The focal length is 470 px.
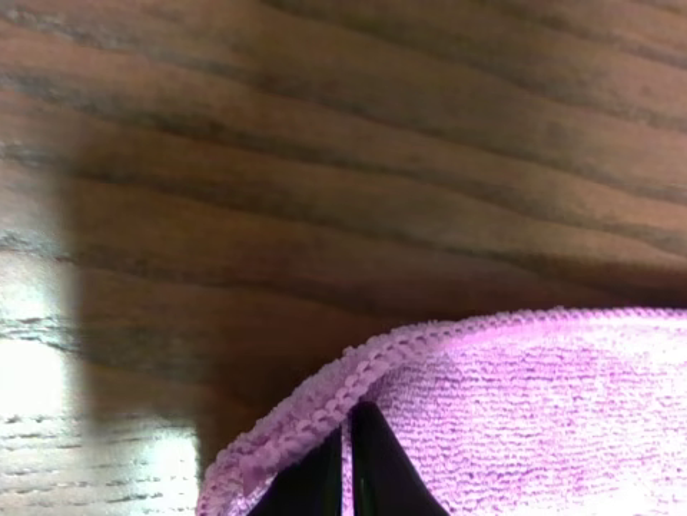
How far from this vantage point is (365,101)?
81 millimetres

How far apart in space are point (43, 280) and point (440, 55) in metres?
0.077

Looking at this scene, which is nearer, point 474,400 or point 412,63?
point 412,63

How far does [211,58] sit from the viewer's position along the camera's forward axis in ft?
0.236

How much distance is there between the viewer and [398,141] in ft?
0.276

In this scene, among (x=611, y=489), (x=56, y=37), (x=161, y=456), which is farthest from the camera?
(x=611, y=489)

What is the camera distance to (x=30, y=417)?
7.9 centimetres

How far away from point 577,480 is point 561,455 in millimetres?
11

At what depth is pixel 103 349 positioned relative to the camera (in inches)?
3.13

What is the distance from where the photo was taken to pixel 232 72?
73 millimetres

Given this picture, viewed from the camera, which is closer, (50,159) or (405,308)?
(50,159)

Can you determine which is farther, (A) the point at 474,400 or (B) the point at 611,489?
(B) the point at 611,489

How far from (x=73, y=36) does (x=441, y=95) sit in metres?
0.059

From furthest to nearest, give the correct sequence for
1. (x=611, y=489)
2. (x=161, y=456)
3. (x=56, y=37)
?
(x=611, y=489) → (x=161, y=456) → (x=56, y=37)

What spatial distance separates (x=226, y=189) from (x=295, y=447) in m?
0.044

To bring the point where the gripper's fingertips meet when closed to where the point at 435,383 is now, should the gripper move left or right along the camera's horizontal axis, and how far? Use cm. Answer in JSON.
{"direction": "right", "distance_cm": 2.2}

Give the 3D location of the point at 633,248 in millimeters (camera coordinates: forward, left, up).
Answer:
(107, -67, 2)

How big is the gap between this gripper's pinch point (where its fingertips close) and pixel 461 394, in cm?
2.9

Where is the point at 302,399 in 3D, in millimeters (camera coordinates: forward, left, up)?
(87, 8, -27)

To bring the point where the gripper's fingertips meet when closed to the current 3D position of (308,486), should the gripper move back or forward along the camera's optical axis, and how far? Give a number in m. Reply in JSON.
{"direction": "back", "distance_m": 0.029}

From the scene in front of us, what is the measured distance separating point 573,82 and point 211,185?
7.2 centimetres

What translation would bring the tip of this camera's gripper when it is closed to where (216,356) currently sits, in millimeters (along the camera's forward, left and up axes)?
(-9, 22, 16)

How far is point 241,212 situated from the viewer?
0.262ft

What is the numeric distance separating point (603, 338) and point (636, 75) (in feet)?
0.190

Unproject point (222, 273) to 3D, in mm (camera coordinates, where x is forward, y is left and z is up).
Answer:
(82, 21, -3)

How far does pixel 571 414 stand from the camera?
4.50 inches

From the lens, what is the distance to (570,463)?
4.66 inches
